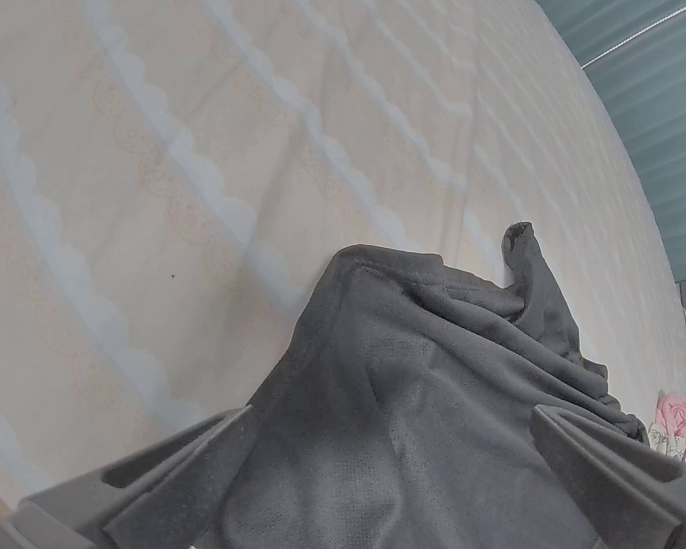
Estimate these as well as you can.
1. Say how far the spot at pixel (250, 302) is from the spot at pixel (434, 322). Use cm.
10.2
2. what depth is the spot at pixel (448, 37) at
Use cm.
27.6
3. Compute the depth of the spot at pixel (475, 64) in camera coordinates. Use cm.
28.9
4. Camera-to-spot at pixel (635, 101) range, in cm?
79.5
5. How far does the camera sit from the spot at pixel (221, 80), in cm?
15.5
6. For this image, determine the depth of the spot at pixel (250, 302). Use cm.
14.2
7. In the actual world, the spot at pixel (221, 80) is how far from the spot at pixel (254, 89), in cm?
2.1
8. What depth does the camera see the spot at pixel (254, 89) at, in cm?
16.4
